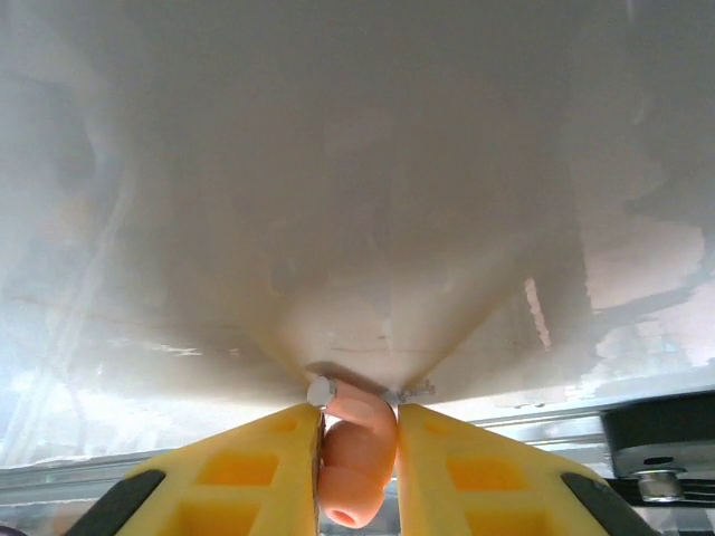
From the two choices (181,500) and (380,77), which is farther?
(181,500)

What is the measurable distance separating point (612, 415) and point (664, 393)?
1.4 cm

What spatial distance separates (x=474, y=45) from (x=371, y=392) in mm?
74

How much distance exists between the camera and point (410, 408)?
0.282ft

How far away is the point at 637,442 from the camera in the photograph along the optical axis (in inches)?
4.03

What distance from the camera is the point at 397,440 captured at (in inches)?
3.46

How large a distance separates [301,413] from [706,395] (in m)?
0.089

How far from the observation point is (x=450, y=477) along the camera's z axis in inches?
2.51

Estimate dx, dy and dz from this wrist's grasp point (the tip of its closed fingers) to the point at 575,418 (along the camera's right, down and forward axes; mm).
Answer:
(54, 4, 15)

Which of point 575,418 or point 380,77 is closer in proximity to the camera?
point 380,77

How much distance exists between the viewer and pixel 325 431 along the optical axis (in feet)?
0.299

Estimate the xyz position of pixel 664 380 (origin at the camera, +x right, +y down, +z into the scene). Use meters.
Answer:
(0.062, 0.022, 0.087)

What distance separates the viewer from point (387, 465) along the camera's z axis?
0.287ft

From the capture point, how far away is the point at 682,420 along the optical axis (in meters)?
0.096

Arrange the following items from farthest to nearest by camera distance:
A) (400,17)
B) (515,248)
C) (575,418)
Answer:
1. (575,418)
2. (515,248)
3. (400,17)

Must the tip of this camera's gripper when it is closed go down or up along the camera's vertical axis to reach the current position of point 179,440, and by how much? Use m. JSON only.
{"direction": "down", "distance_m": 0.018}

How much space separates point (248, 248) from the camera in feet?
0.163

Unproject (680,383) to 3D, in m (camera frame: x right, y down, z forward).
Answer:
(0.067, 0.024, 0.090)

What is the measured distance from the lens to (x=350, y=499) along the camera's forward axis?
83 millimetres

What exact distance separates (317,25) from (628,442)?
116mm

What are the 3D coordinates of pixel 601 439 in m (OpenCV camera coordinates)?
(0.072, 0.050, 0.127)

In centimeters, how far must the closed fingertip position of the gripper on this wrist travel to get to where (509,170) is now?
7.0

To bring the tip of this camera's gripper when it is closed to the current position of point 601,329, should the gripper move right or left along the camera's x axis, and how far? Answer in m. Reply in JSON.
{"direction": "right", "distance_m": 0.037}

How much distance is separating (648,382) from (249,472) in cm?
7.9

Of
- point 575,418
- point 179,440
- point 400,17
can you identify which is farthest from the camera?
point 179,440
